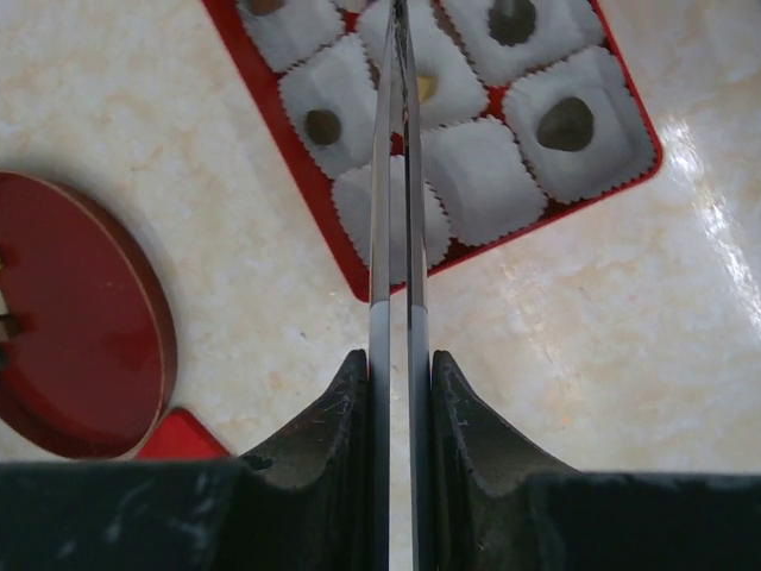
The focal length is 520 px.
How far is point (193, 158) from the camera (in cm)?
41.8
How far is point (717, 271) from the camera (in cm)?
32.1
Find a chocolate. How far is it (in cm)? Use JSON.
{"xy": [565, 123], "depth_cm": 31.9}
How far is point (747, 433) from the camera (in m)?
0.344
